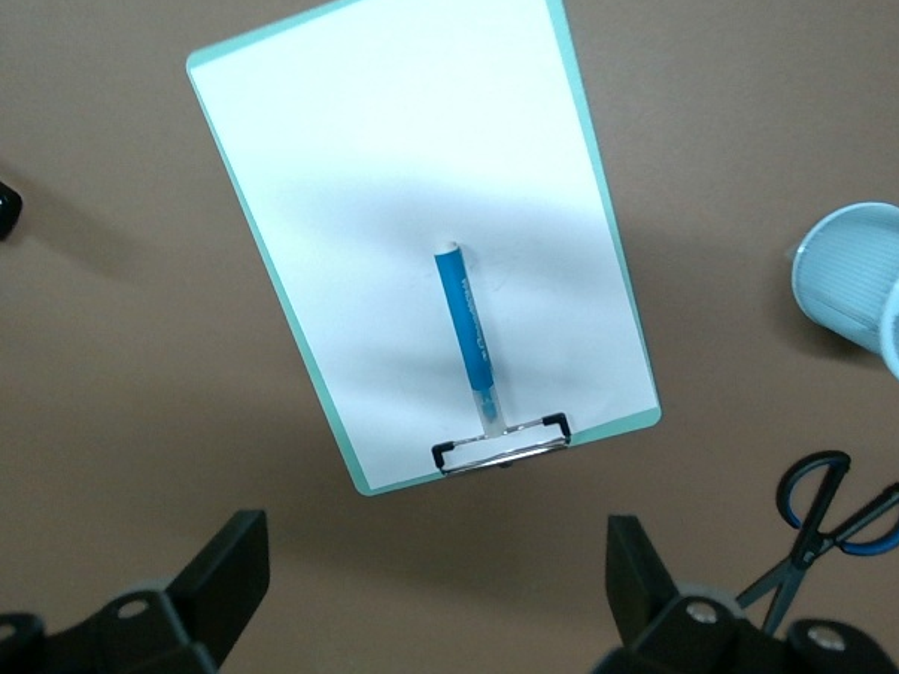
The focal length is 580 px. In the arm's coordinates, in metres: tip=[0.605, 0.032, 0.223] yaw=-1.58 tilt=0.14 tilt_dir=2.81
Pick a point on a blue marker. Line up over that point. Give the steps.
Blue marker: pixel (449, 260)
Going straight down, the gripper lands at: (474, 331)
Gap right in the image ≈ -0.015 m
Gap up in the image ≈ 0.046 m
Image right, in the arm's axes = (cos(yaw), sin(yaw)) = (cos(-1.58), sin(-1.58)) = (-0.009, -1.000)
Image up, in the arm's axes = (-sin(yaw), cos(yaw)) = (1.000, -0.009)
Move = gap right * image right + gap up * image up = -0.015 * (-0.009, -1.000) + 0.046 * (1.000, -0.009) = (0.046, 0.015) m
New position = tip + move = (0.605, 0.032) + (0.046, 0.015) = (0.651, 0.047) m
Length of the move = sqrt(0.046^2 + 0.015^2) = 0.048 m
Lined up before moving (within 0.02 m)? 0.048 >= 0.02, so no
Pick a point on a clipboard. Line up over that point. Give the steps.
Clipboard: pixel (403, 118)
Going straight down, the gripper lands at: (474, 331)
Gap right in the image ≈ -0.042 m
Gap up in the image ≈ 0.130 m
Image right, in the arm's axes = (cos(yaw), sin(yaw)) = (cos(-1.58), sin(-1.58)) = (-0.009, -1.000)
Image up, in the arm's axes = (-sin(yaw), cos(yaw)) = (1.000, -0.009)
Move = gap right * image right + gap up * image up = -0.042 * (-0.009, -1.000) + 0.130 * (1.000, -0.009) = (0.130, 0.041) m
New position = tip + move = (0.605, 0.032) + (0.130, 0.041) = (0.735, 0.073) m
Length of the move = sqrt(0.130^2 + 0.041^2) = 0.136 m
Lined up before moving (within 0.02 m)? 0.136 >= 0.02, so no
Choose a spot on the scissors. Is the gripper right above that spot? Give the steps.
Scissors: pixel (813, 543)
Going straight down, the gripper lands at: (474, 331)
Gap right in the image ≈ 0.237 m
Gap up in the image ≈ -0.160 m
Image right, in the arm's axes = (cos(yaw), sin(yaw)) = (cos(-1.58), sin(-1.58)) = (-0.009, -1.000)
Image up, in the arm's axes = (-sin(yaw), cos(yaw)) = (1.000, -0.009)
Move = gap right * image right + gap up * image up = 0.237 * (-0.009, -1.000) + (-0.160) * (1.000, -0.009) = (-0.162, -0.236) m
New position = tip + move = (0.605, 0.032) + (-0.162, -0.236) = (0.443, -0.204) m
Length of the move = sqrt((-0.162)^2 + (-0.236)^2) = 0.286 m
Lined up (within 0.02 m)? 0.286 >= 0.02, so no
